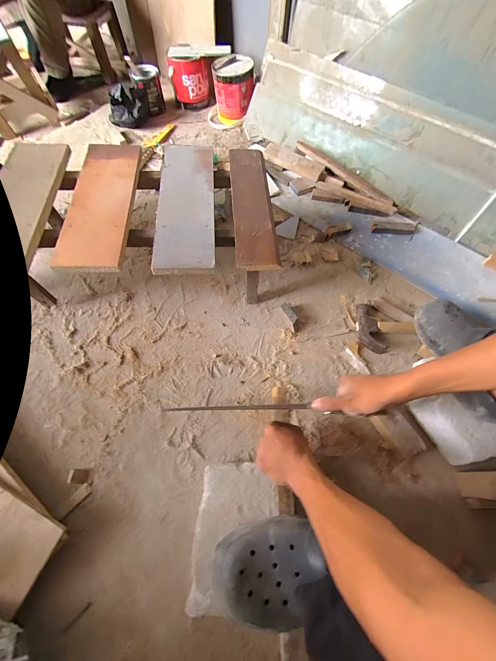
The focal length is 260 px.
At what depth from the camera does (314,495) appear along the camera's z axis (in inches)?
12.50

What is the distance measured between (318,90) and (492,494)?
3.866ft

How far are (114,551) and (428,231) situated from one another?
3.704 feet

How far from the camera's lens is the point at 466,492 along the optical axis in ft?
1.619

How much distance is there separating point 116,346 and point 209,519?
0.426 m

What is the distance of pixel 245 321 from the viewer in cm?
66.5

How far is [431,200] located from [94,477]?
3.783ft

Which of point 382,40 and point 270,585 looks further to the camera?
point 382,40

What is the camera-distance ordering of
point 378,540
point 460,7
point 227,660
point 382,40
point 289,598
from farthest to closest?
point 382,40 → point 460,7 → point 227,660 → point 289,598 → point 378,540

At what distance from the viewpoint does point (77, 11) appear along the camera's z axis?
38.98 inches

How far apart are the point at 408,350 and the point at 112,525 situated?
740 millimetres

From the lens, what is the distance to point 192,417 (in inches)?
22.11

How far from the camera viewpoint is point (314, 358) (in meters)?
0.625

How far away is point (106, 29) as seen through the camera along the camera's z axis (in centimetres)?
127.6

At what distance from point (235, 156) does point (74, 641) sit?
953 mm

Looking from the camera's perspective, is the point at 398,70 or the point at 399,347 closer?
the point at 399,347

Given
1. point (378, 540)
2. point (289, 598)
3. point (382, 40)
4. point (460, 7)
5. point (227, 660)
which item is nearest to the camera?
point (378, 540)

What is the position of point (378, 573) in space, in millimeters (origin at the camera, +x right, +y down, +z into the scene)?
(101, 189, 199)

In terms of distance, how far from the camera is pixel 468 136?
0.718 m

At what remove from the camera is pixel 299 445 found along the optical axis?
1.399 feet

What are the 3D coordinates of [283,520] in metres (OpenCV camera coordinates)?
(0.052, 0.280, 0.376)

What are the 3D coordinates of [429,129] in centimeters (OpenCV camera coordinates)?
(53.4, -59.1, 75.4)
